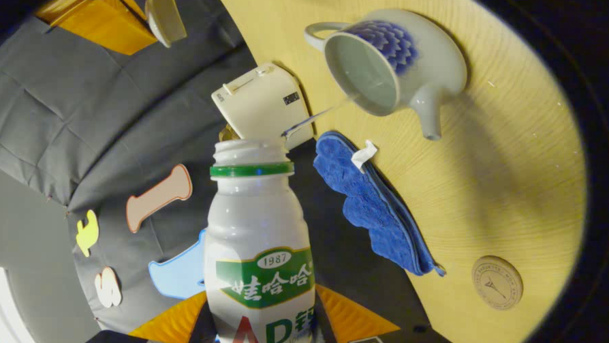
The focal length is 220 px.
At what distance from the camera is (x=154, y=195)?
0.639 metres

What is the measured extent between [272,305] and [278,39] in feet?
1.447

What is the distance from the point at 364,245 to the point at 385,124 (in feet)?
1.198

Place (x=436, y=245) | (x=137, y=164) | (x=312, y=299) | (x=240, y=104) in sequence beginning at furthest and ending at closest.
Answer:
(x=137, y=164), (x=240, y=104), (x=436, y=245), (x=312, y=299)

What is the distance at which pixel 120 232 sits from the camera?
0.591 metres

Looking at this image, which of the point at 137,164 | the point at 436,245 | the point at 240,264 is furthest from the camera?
the point at 137,164

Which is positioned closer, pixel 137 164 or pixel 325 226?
pixel 325 226

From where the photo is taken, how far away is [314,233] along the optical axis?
20.81 inches

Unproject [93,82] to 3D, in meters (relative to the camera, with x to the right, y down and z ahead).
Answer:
(-0.881, -0.508, 0.541)

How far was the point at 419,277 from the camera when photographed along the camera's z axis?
1.307ft

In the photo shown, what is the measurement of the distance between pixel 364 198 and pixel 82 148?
128.5 centimetres

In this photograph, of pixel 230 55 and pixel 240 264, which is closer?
pixel 240 264

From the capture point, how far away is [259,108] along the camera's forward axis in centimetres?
42.7

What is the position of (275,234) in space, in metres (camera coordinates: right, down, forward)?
(-0.012, 0.030, 0.086)

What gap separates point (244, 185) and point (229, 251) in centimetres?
3.3

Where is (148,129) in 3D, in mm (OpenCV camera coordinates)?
(-627, -223, 721)

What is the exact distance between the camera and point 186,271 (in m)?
0.504

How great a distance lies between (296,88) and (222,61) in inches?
23.56

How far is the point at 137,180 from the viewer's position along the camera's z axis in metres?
0.698

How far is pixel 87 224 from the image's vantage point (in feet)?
2.081

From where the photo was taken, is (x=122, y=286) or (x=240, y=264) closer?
(x=240, y=264)

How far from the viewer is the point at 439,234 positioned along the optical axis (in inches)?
10.87

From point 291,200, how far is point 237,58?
3.097 ft
